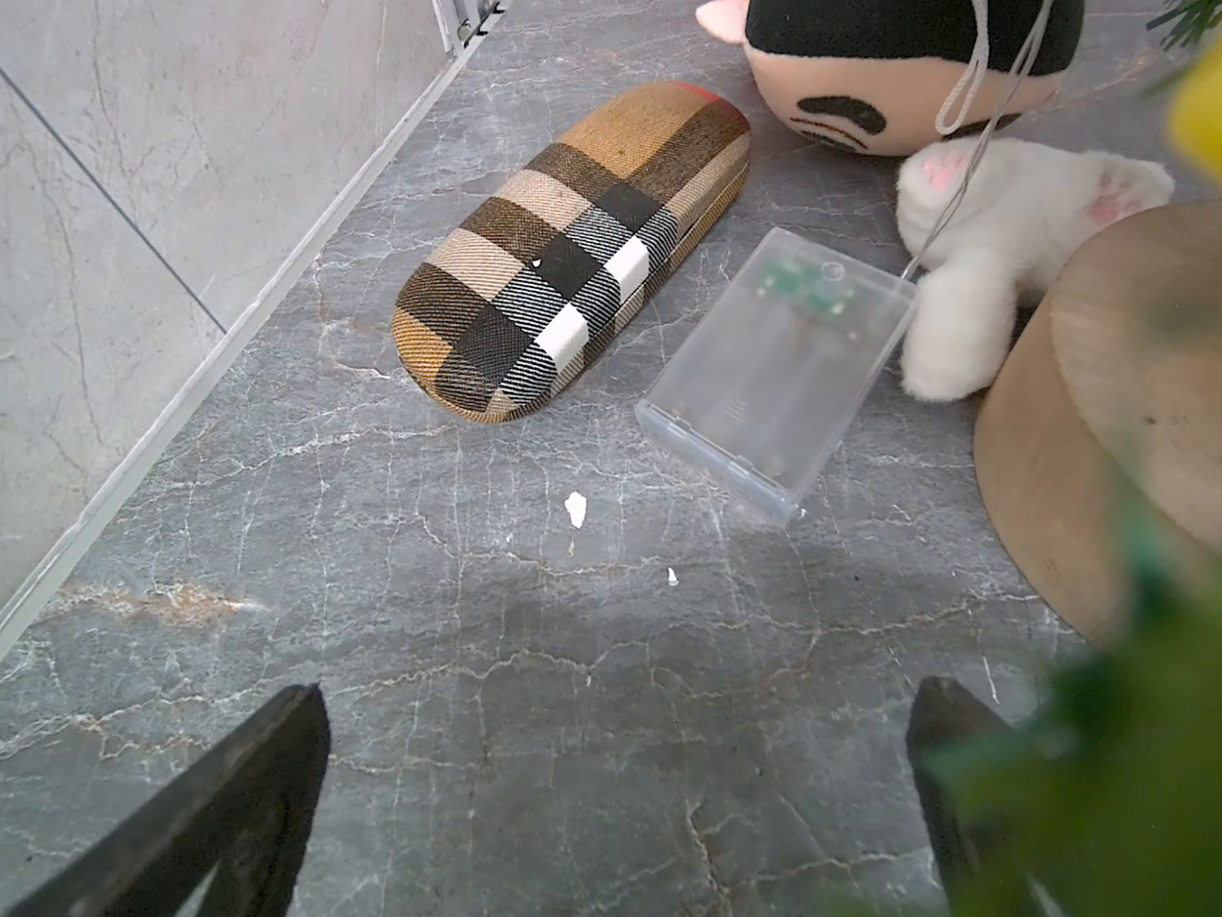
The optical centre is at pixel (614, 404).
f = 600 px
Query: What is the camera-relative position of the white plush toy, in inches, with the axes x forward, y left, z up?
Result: (7.1, -5.1, 2.1)
